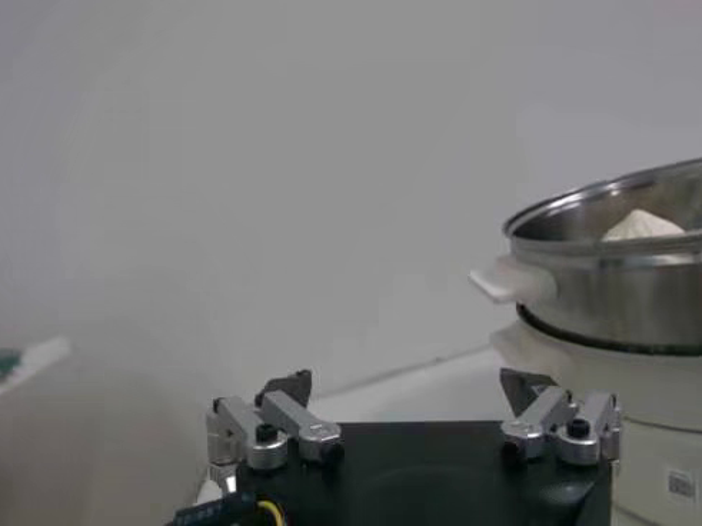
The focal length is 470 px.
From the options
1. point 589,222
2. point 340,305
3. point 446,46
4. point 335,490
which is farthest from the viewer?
point 340,305

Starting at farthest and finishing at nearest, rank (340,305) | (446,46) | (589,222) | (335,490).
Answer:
1. (340,305)
2. (446,46)
3. (589,222)
4. (335,490)

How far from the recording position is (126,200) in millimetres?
646

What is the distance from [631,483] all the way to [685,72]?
0.590 metres

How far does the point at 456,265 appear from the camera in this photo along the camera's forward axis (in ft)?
2.217

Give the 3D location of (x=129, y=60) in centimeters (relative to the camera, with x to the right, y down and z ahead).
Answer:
(-27.7, -25.3, 61.0)

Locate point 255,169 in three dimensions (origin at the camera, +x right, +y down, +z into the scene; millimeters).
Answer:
(-127, -125, 643)

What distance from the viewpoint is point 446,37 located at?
606mm

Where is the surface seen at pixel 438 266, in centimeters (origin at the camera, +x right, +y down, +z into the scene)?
(12.7, 0.5, 67.5)

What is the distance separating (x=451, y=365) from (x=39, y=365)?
1.634 ft

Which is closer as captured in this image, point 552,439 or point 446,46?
point 552,439

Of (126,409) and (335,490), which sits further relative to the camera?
(126,409)

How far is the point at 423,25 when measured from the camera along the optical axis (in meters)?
0.606

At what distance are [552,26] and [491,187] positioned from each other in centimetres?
22.3

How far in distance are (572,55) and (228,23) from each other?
453 mm

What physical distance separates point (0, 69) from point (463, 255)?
2.092ft

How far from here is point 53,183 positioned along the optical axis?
634 millimetres

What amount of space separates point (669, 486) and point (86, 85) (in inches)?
28.64

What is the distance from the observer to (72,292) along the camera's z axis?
0.666m

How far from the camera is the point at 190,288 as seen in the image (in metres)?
0.670

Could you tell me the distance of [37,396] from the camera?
685 mm

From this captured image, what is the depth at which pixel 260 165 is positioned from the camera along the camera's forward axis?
642mm

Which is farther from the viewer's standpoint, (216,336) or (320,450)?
(216,336)
